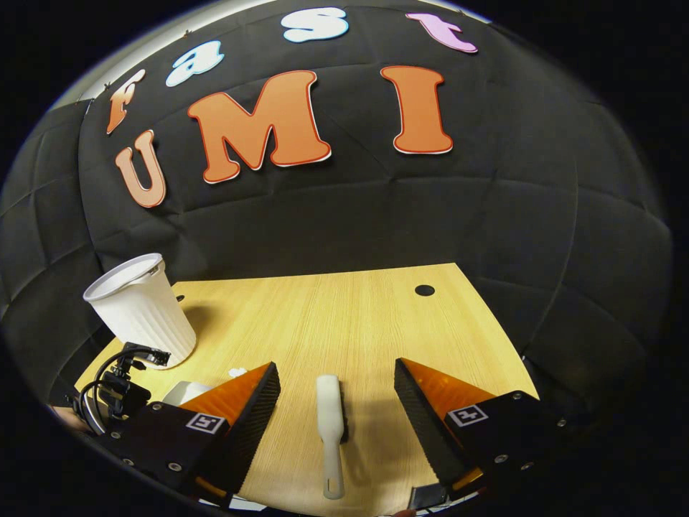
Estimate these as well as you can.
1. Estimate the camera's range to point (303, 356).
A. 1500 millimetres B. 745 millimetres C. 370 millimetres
C
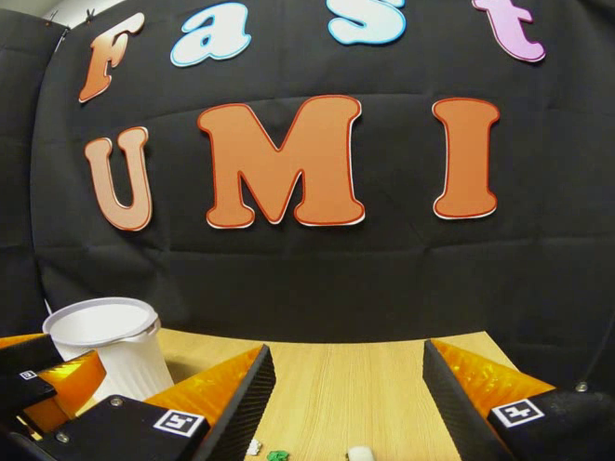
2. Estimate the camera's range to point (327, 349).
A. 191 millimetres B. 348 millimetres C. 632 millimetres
C
